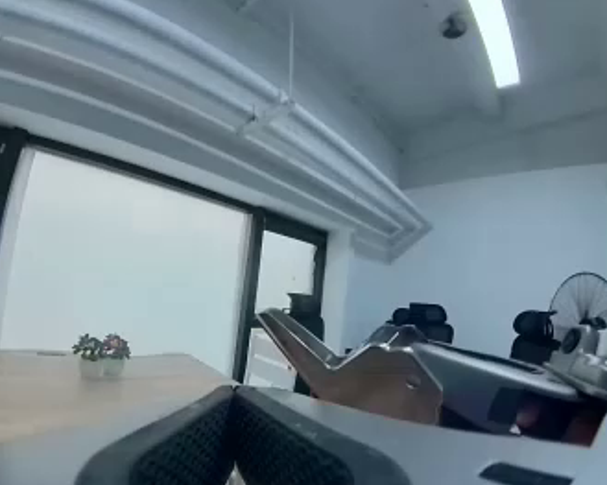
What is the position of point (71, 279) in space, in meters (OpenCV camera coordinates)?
(-1.227, 0.196, 1.140)

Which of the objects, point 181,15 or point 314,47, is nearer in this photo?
point 181,15

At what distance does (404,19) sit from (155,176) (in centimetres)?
227.3

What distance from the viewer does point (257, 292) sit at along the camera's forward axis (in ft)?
6.758

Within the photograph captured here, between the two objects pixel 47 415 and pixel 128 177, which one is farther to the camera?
pixel 128 177

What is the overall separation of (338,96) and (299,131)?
1234 millimetres

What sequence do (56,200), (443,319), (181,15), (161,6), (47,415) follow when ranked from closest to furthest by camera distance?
(47,415), (56,200), (161,6), (181,15), (443,319)

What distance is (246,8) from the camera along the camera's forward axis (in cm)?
166.6

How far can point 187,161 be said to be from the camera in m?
1.403

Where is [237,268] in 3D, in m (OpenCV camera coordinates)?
(-0.489, 0.194, 2.030)

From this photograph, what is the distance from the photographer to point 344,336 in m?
2.495

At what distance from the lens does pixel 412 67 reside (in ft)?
8.127

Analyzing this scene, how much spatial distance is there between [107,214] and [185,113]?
0.734 m

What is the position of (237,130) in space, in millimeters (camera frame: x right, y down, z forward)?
(-339, -619, 1431)

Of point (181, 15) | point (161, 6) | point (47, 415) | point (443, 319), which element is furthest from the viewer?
point (443, 319)

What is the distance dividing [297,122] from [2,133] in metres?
1.546

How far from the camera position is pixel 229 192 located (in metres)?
1.861

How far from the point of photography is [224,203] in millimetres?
1923

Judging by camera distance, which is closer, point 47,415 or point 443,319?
point 47,415

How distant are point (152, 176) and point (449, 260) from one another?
2.914m

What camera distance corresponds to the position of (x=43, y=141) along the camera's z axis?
1.002 m

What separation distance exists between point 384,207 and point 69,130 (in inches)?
98.84

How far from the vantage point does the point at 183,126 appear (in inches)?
54.67
